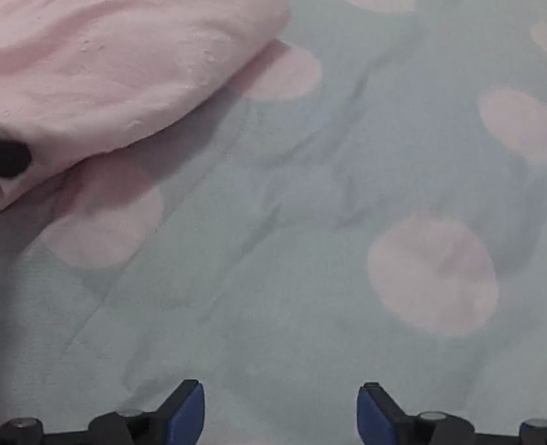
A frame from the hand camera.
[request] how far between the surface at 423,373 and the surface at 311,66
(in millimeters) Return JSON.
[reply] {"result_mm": 222}
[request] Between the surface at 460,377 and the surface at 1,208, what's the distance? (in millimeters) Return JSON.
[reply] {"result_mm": 271}
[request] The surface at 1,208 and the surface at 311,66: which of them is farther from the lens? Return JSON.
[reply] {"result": "surface at 311,66"}
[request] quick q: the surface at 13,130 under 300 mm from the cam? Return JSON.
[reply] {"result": true}
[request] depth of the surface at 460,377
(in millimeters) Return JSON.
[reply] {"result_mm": 211}
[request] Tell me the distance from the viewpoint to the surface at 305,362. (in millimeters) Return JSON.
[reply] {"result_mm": 217}
